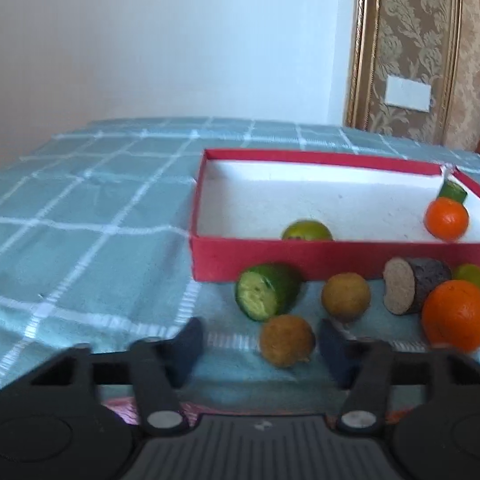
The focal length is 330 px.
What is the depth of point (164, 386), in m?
0.07
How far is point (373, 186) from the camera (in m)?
0.37
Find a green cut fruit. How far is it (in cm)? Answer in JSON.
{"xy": [267, 288], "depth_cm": 17.4}
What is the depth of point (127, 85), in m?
0.77
